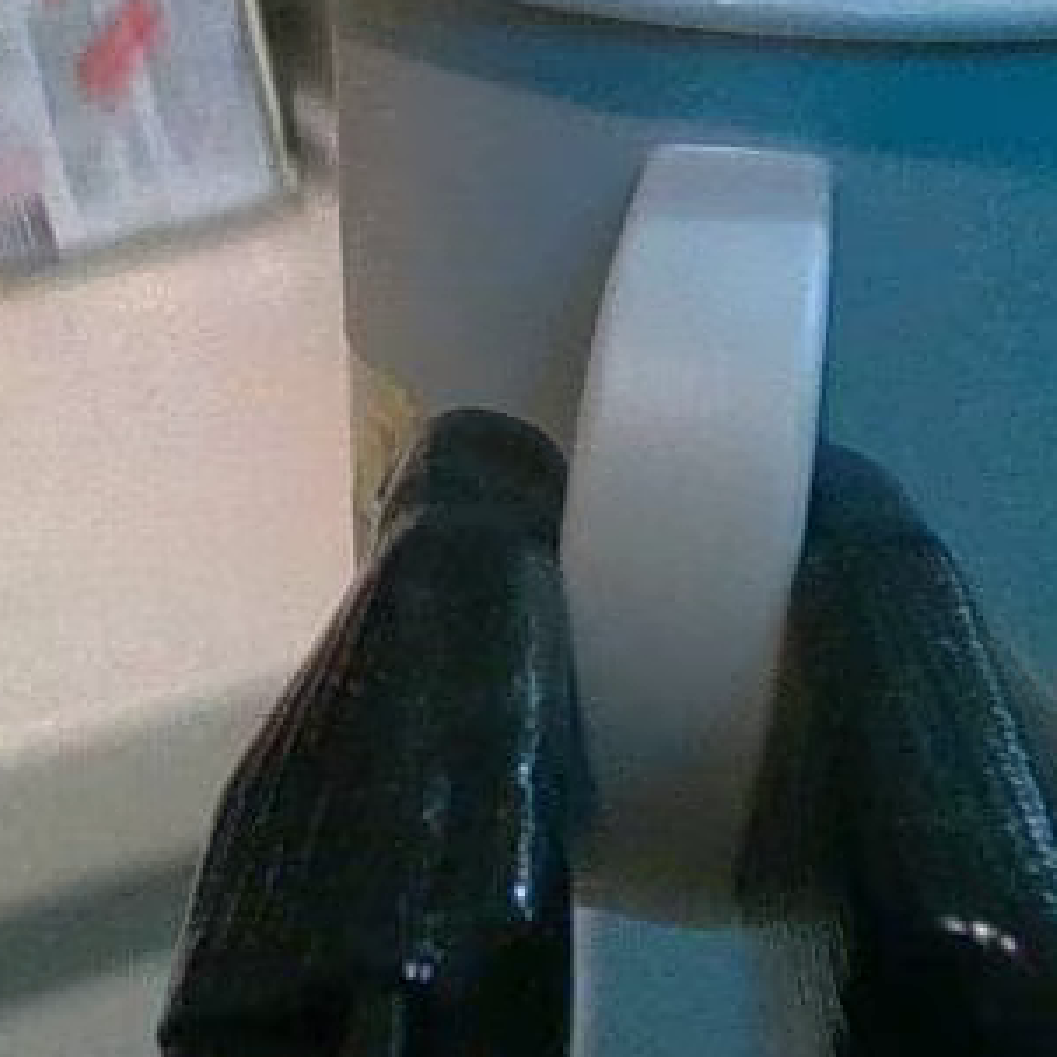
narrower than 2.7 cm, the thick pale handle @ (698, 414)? Yep.
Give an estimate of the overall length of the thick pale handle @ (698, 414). About 5 cm.
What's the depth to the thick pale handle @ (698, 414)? About 7 cm.
